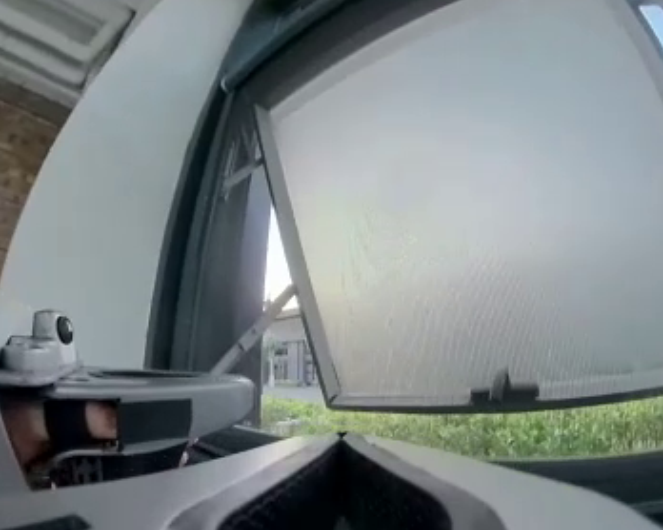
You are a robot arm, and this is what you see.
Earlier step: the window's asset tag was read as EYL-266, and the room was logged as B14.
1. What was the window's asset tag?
EYL-266
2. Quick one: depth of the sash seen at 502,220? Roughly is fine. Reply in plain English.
The depth is 43 cm.
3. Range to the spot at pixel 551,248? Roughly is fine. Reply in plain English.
That's 39 cm.
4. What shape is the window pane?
The window pane is roughly rectangular.
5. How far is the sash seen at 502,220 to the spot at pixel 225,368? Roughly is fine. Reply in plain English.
It's about 54 cm.
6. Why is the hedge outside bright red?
The hedge outside isn't red; it is green.
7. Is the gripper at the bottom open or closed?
It looks closed.
